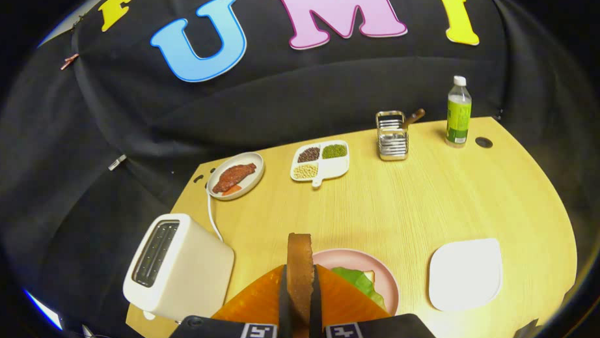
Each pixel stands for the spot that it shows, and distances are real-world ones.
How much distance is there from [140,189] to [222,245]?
0.78 m

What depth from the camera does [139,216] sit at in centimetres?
78.1

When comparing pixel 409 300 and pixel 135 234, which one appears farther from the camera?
pixel 135 234

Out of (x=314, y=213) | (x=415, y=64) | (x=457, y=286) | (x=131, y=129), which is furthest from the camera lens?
(x=131, y=129)

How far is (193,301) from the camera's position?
0.816 feet

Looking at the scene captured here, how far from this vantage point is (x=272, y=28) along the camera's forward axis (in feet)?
1.56

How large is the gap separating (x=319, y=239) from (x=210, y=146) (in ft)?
2.04

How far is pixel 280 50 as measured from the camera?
52.9 centimetres

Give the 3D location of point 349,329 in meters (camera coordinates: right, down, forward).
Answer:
(0.019, 0.070, 0.057)

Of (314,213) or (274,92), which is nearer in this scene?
(314,213)

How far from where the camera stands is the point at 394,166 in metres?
0.49

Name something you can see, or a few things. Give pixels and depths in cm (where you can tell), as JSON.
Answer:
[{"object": "brown toasted bread slice", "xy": [300, 266]}, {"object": "round pink plate", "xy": [385, 274], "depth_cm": 28.4}, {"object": "pale wooden tabletop", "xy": [435, 201], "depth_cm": 37.0}]

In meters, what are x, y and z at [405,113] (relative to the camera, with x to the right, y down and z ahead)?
(0.351, -0.219, 0.633)

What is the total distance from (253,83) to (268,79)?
50 millimetres

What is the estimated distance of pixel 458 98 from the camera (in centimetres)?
37.2

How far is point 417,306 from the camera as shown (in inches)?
8.91

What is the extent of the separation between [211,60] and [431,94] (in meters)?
0.71

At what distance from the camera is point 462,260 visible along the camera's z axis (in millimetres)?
249
